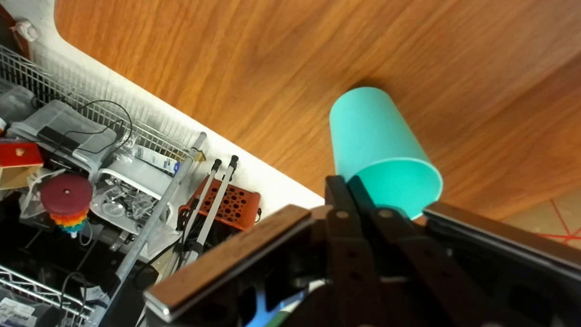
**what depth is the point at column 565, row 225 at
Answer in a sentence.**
In this image, the depth of the point at column 565, row 225 is roughly 9.9 inches.

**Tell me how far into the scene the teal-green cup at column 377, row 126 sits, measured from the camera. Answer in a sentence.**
The teal-green cup at column 377, row 126 is at a depth of 6.7 inches.

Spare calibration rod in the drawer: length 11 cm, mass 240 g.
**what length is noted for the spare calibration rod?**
The spare calibration rod is noted as 11 cm long.

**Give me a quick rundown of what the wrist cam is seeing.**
A teal cup is on a wood-grain surface with a light border, right by the gripper. Off to the left there's wire shelving cluttered with assorted items and cables.

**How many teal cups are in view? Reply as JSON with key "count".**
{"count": 1}

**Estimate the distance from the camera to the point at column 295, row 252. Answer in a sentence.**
The estimated depth of the point at column 295, row 252 from the camera is 4.6 inches.

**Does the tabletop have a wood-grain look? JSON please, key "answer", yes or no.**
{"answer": "yes"}

